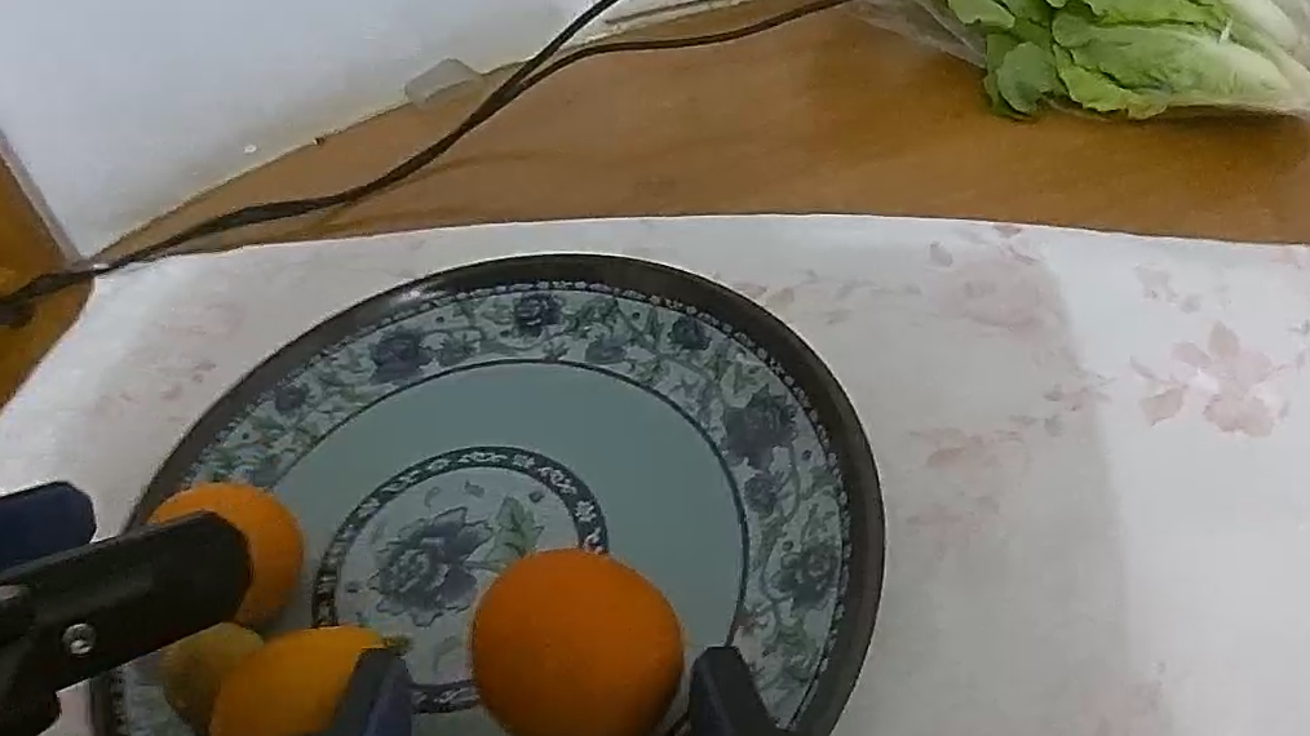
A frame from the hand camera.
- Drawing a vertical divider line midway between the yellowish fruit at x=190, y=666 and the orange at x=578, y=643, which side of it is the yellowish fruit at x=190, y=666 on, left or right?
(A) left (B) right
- (A) left
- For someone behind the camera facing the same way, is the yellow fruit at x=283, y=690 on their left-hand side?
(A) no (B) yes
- (B) yes
